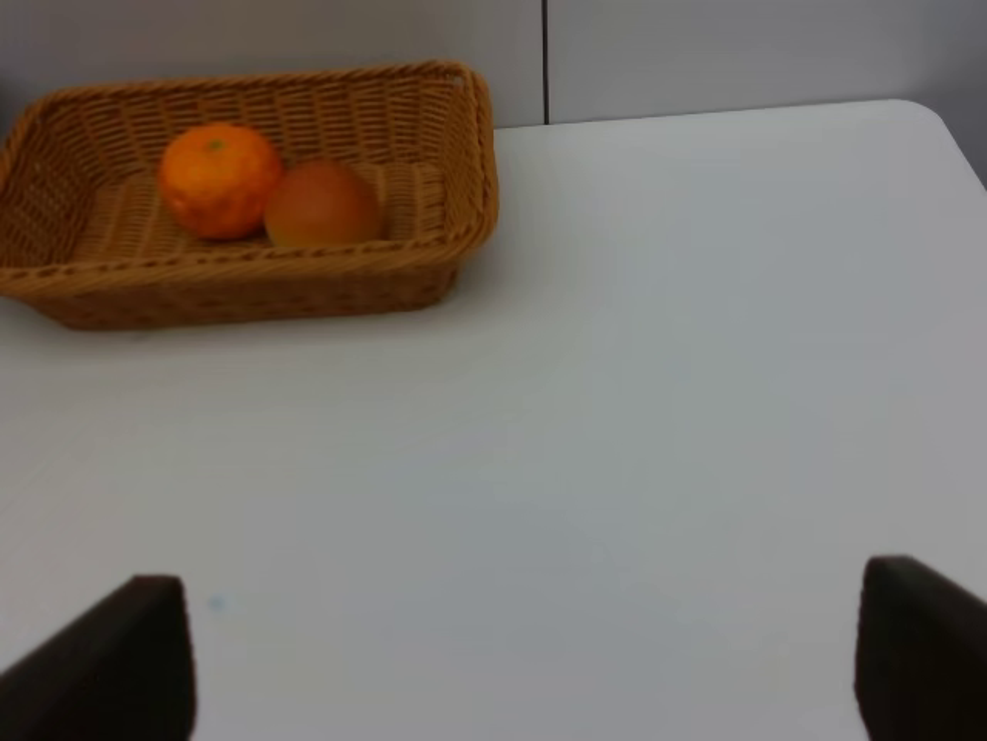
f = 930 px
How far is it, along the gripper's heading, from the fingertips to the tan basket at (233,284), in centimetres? 38.7cm.
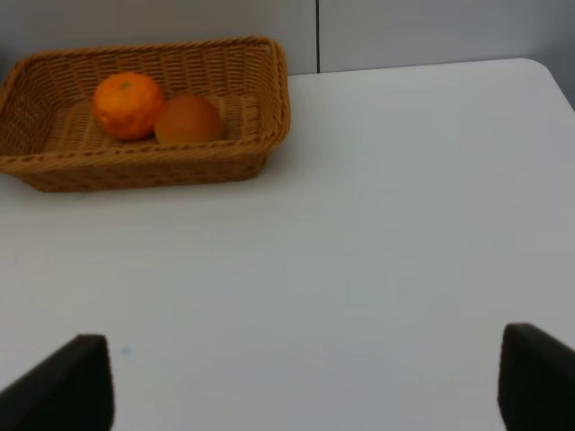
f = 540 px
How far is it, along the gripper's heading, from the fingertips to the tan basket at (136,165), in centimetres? 38.7cm.
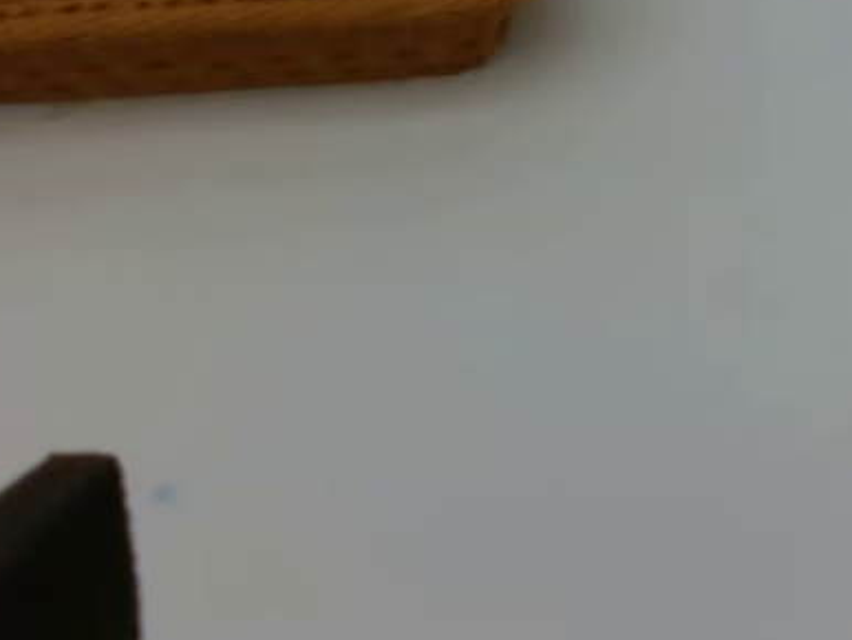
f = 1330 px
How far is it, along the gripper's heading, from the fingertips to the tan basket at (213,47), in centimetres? 39.3cm.
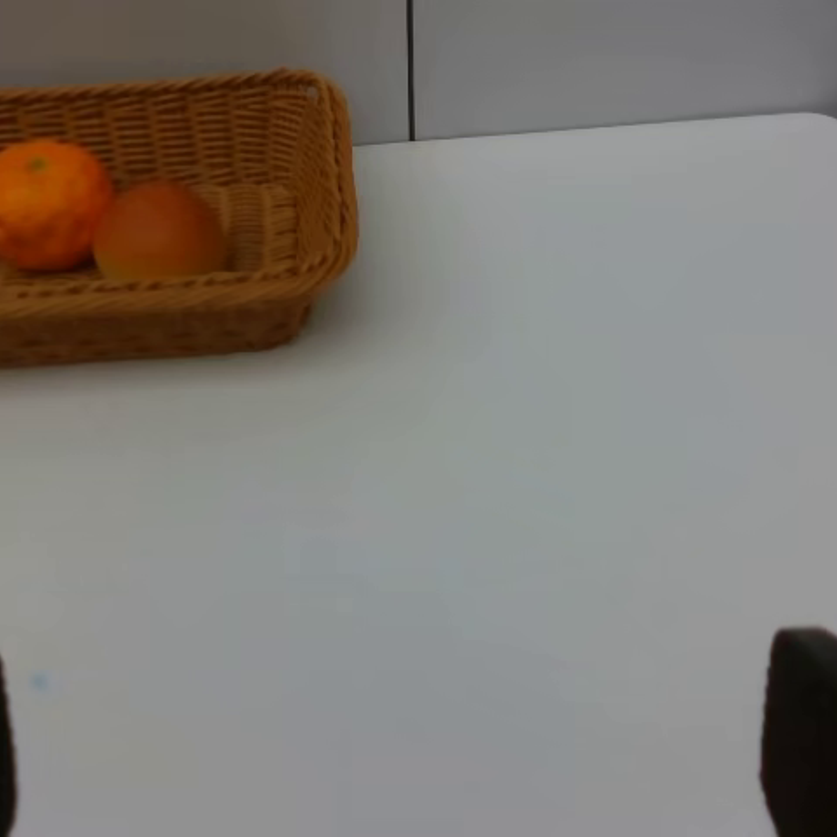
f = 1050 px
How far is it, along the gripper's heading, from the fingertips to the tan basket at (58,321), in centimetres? 39.0cm.
